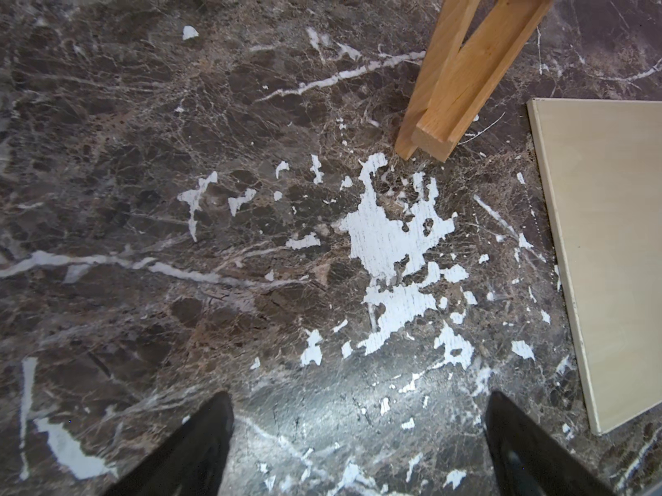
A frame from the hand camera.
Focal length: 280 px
What do the fingertips have to move, sideways, up/down and forward/back, to reach the pale wooden board seen at (652,171), in cm? -> 33 centimetres right; 2 centimetres up; 25 centimetres forward
